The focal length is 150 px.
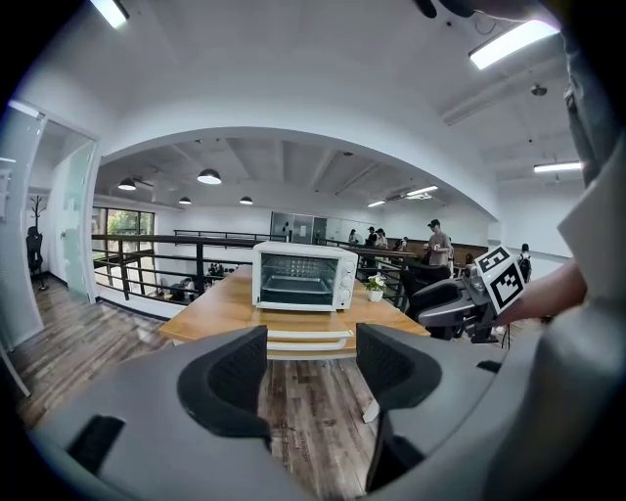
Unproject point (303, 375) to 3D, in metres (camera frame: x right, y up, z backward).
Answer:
(-0.058, -1.003, -0.994)

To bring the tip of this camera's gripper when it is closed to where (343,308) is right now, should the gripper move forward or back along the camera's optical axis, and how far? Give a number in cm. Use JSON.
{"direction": "forward", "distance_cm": 52.5}

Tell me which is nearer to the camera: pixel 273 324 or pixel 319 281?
pixel 273 324

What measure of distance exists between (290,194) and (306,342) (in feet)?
19.070

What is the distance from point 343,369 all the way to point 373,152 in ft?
7.660

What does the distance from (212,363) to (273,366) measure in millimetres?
1398

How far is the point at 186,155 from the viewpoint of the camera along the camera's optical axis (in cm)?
299.8

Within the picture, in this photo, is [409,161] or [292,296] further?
[409,161]

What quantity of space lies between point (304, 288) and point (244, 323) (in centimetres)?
31.8

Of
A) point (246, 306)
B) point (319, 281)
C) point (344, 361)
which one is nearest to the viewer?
point (246, 306)

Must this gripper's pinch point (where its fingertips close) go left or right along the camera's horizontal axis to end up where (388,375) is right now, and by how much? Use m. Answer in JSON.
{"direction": "right", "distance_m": 0.029}

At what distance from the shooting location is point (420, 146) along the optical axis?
5.149ft

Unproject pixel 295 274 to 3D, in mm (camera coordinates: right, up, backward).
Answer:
(-86, -129, -836)

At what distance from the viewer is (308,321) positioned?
1.797 ft

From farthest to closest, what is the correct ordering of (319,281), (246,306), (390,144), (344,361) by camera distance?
(390,144) → (344,361) → (319,281) → (246,306)

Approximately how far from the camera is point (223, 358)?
0.051 metres

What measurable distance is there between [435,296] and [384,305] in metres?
0.552

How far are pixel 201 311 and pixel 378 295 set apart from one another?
869 mm

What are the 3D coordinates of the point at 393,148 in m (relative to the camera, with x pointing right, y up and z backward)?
(1.051, 1.320, -1.499)

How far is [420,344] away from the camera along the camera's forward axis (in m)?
0.048

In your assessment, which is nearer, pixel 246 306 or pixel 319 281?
pixel 246 306

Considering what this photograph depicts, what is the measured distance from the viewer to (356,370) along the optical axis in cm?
105.7

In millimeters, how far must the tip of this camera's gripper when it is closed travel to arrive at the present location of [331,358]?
430

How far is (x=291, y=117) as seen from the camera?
125.2 cm

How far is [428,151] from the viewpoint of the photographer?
5.264 ft

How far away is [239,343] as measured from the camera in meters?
0.066

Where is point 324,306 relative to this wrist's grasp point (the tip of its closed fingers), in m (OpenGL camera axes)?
(0.051, -0.187, -0.513)
